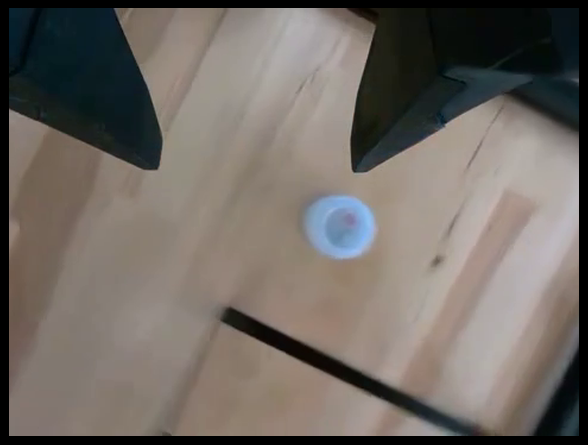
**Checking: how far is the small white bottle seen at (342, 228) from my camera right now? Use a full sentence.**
The range from the camera to the small white bottle seen at (342, 228) is 0.254 meters.

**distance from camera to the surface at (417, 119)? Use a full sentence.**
The camera depth at the surface at (417, 119) is 0.072 meters.

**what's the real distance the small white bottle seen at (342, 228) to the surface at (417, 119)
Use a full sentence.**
The real-world distance between the small white bottle seen at (342, 228) and the surface at (417, 119) is approximately 0.183 meters.

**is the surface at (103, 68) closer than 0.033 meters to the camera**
No.

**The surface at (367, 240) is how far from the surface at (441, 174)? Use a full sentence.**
Going straight from the surface at (441, 174) to the surface at (367, 240) covers 0.067 meters.

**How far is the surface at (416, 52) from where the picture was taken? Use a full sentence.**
The camera is separated from the surface at (416, 52) by 0.063 meters.

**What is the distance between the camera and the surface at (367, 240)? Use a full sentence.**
The photo places the surface at (367, 240) at a depth of 0.255 meters.

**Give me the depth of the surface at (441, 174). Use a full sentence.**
In camera coordinates, the surface at (441, 174) has a depth of 0.259 meters.

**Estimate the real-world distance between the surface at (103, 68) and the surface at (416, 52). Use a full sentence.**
The vector from the surface at (103, 68) to the surface at (416, 52) has a length of 0.063 meters.

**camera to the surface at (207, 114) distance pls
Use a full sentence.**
The surface at (207, 114) is at a depth of 0.251 meters.

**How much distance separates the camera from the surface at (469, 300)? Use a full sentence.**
From the viewpoint of this photo, the surface at (469, 300) is 0.263 meters away.

